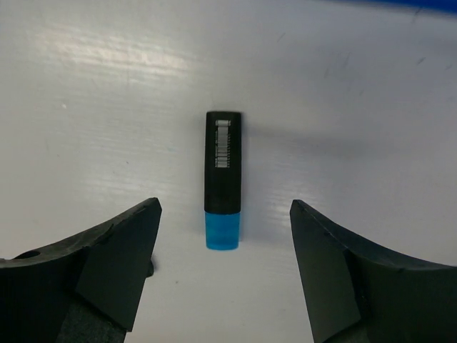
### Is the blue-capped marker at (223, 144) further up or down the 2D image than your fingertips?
up

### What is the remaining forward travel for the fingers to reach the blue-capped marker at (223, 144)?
5.5 centimetres

